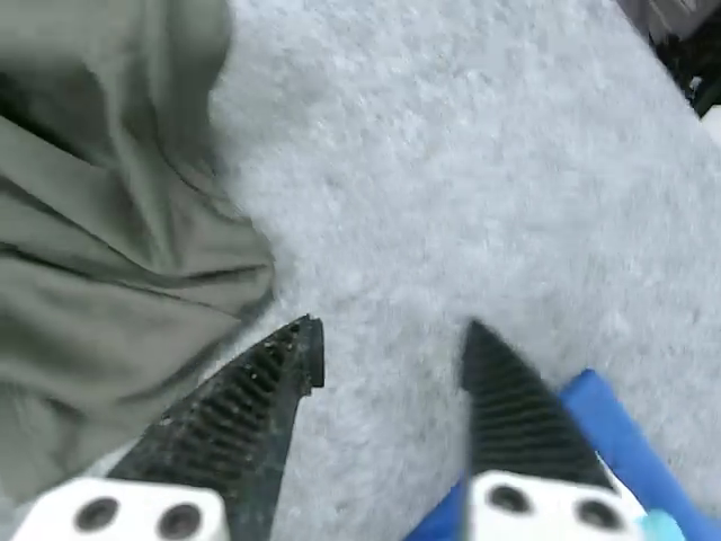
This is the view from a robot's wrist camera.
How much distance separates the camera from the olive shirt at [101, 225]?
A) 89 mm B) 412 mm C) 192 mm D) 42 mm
C)
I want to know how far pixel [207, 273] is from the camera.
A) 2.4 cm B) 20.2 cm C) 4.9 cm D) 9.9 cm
B)
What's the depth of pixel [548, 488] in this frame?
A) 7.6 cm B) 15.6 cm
A)
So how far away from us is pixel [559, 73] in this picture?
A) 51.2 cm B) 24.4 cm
B)
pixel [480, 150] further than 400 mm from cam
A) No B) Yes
A)
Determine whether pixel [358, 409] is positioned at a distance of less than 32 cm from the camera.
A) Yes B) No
A)
